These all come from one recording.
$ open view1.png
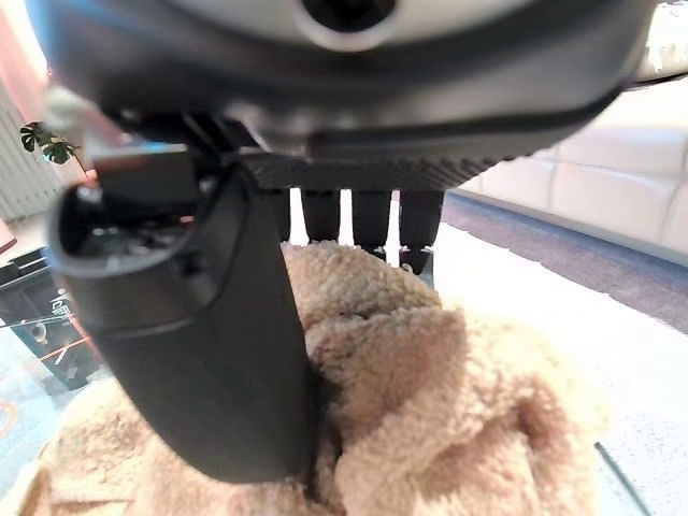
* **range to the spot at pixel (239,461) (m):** 0.070
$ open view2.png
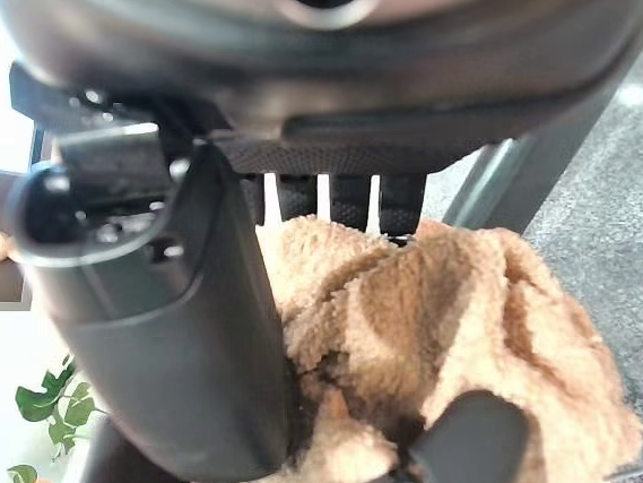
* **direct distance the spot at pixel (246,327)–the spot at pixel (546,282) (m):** 0.091
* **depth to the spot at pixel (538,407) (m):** 0.083
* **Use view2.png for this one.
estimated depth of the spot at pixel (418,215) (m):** 0.128
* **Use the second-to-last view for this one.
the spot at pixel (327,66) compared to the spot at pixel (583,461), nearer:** spot at pixel (327,66)
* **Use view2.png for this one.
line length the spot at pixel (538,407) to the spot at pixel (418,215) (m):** 0.070
